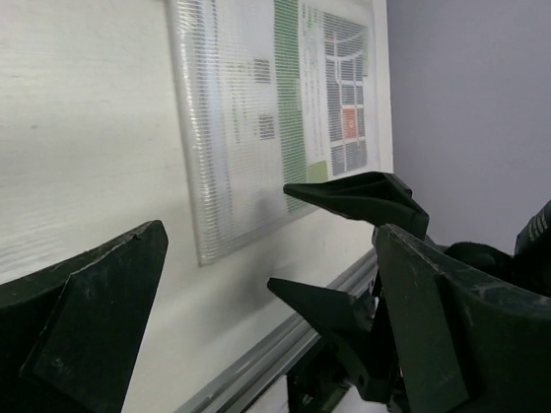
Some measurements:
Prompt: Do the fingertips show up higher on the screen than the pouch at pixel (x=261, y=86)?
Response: No.

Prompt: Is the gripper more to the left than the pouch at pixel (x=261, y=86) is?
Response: no

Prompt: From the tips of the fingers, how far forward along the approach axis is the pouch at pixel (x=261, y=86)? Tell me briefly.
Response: 18.7 centimetres in the pointing direction.

